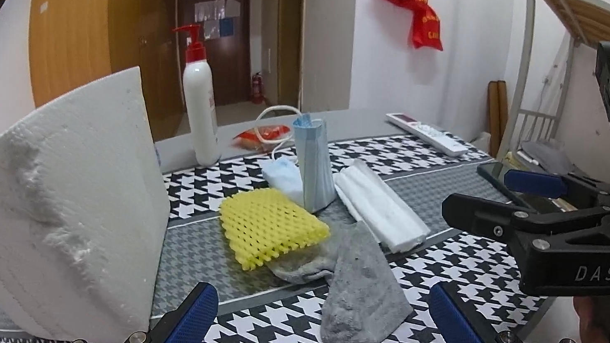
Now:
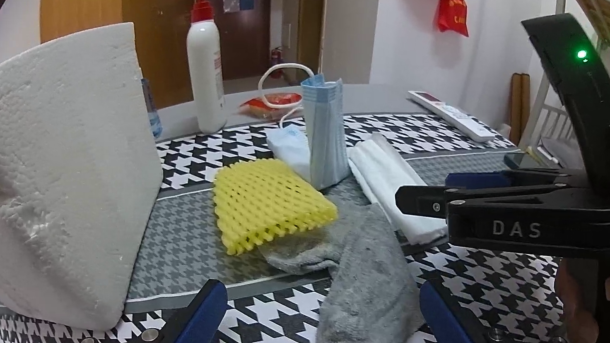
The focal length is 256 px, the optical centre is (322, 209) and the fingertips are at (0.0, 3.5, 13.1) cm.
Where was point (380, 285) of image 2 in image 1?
[369, 287]
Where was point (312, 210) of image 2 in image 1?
[309, 230]
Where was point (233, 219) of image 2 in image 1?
[244, 241]
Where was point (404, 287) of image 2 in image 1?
[389, 287]
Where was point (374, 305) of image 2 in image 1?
[366, 303]
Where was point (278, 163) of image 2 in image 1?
[274, 192]
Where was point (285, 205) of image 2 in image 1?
[286, 228]
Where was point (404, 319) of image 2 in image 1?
[392, 313]
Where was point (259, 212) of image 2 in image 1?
[266, 234]
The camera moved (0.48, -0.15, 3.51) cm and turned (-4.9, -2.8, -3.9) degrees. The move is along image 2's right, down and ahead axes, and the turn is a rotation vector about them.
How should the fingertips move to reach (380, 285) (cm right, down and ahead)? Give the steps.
In image 1: (369, 287)
Lens distortion: small
With the camera's turn undone = (369, 287) rotated by (4.9, 2.8, 3.9) degrees = (376, 268)
Disparity in y = 268 - 285 = -17 px
Pixels from centre = 268 - 209 = 59 px
Depth = (focal length * move down - pixels from centre * move ahead) / disparity = (256 * (-0.15) - 59 * 3.51) / (-17) = (-38.4 - 207.09) / (-17) = -245.49 / (-17) = 14.4 cm
Right of the camera ~ 3.4 cm
Down from the camera ~ 4.5 cm
From the fingertips = (right, down, depth) - fingertips = (3.4, 4.5, 14.4) - (0.0, 3.5, 13.1) = (3.4, 1.0, 1.3) cm
Between the fingers? maybe
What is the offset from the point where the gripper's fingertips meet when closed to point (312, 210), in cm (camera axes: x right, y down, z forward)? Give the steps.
In image 1: (309, 230)
Lens distortion: small
With the camera's turn undone = (309, 230) rotated by (4.9, 2.8, 3.9) degrees = (321, 208)
Disparity in x = 321 - 312 = 9 px, too small to triangulate
Estimated depth ~ 14.9 cm
Right of the camera = (x - centre x) * depth / focal length = (312 - 322) * 14.9 / 256 = -0.6 cm
Down from the camera = (y - centre y) * depth / focal length = (210 - 209) * 14.9 / 256 = 0.1 cm
From the fingertips = (right, down, depth) - fingertips = (-0.6, 0.1, 14.9) - (0.0, 3.5, 13.1) = (-0.6, -3.4, 1.8) cm
Between the fingers? no
